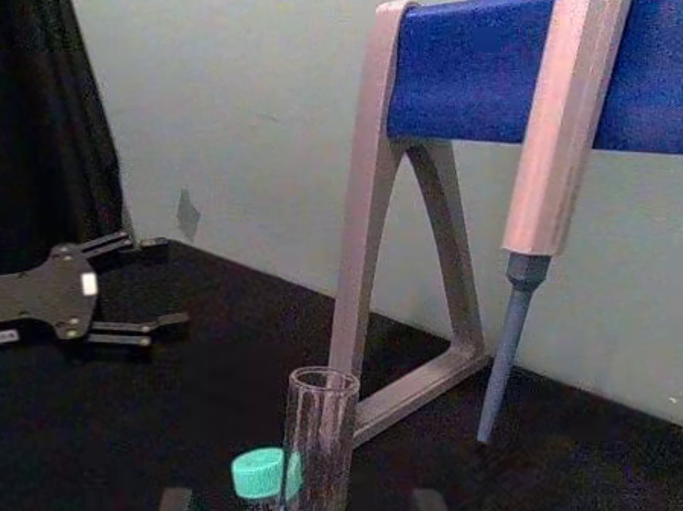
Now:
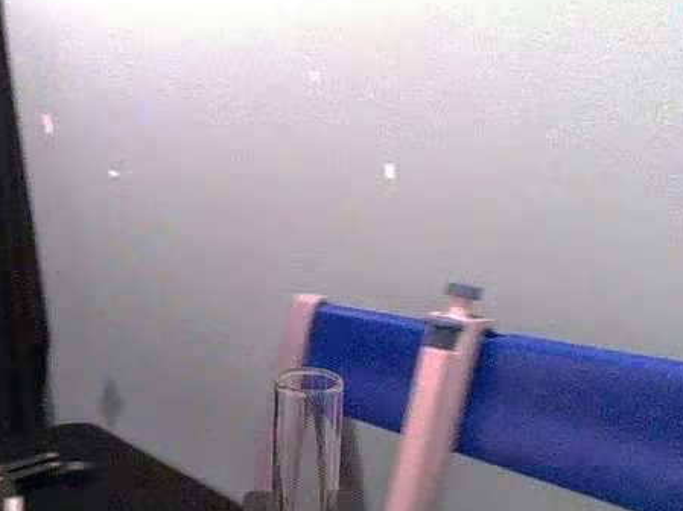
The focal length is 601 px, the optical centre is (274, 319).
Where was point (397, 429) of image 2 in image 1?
[518, 137]
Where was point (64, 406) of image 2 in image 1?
[142, 229]
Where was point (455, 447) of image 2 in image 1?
[596, 138]
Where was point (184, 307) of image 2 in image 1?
[249, 89]
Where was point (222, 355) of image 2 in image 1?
[296, 136]
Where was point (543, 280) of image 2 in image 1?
out of view
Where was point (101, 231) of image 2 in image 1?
[149, 21]
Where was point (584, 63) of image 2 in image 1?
out of view
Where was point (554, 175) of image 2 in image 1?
out of view
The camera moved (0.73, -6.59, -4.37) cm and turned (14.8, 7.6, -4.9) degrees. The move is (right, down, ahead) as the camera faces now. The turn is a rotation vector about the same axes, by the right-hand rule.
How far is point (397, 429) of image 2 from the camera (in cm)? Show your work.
Same point in image 1: (518, 137)
Lens distortion: small
With the camera's turn undone = (518, 137) rotated by (-14.8, -7.6, 4.9) degrees = (429, 318)
Shift in y = 318 − 429 = -111 px
Pixels from centre = 318 − 319 = -1 px
Depth = (focal length × move down − pixels from centre × move ahead) / shift = (601 × (-6.59) − (-1) × (-4.37)) / (-111) = (-3960.59 − 4.37) / (-111) = -3964.96 / (-111) = 35.7 cm
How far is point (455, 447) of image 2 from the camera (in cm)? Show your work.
Same point in image 1: (596, 138)
Lens distortion: small
With the camera's turn undone = (596, 138) rotated by (-14.8, -7.6, 4.9) degrees = (497, 326)
Shift in y = 326 − 447 = -121 px
Pixels from centre = 326 − 319 = 7 px
Depth = (focal length × move down − pixels from centre × move ahead) / shift = (601 × (-6.59) − 7 × (-4.37)) / (-121) = (-3960.59 − (-30.59)) / (-121) = -3930 / (-121) = 32.5 cm
